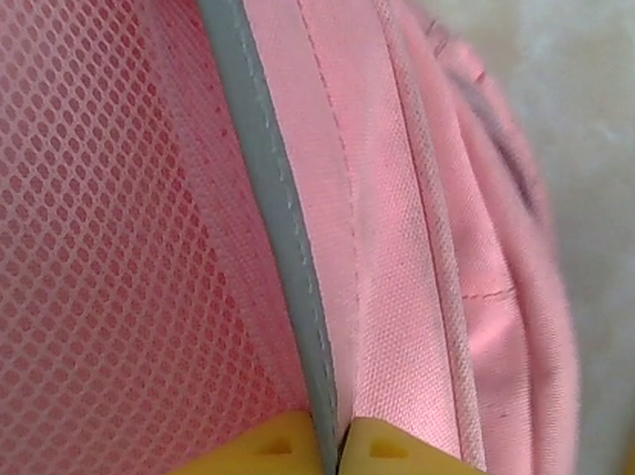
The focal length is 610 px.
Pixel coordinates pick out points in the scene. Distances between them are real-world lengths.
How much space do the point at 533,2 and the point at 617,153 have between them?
9.0cm

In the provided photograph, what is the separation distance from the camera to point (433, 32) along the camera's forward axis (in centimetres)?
25.4

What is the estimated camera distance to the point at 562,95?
0.959 feet

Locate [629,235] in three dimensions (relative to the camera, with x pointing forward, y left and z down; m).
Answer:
(0.308, -0.162, -0.001)

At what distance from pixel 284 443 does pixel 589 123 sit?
273 mm

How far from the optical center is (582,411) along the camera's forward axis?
0.927 feet

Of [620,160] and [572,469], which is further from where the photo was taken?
[620,160]

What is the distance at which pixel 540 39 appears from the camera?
11.35 inches

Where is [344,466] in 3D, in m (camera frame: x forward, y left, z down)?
(0.075, -0.003, 0.029)

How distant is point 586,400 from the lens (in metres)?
0.285

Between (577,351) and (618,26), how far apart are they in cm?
17.4

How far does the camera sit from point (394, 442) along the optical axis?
0.082 m

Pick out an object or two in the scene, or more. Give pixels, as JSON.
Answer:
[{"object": "backpack", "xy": [384, 244]}]

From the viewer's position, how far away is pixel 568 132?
292mm

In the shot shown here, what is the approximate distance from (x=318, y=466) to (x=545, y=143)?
246mm

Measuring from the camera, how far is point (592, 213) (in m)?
0.297
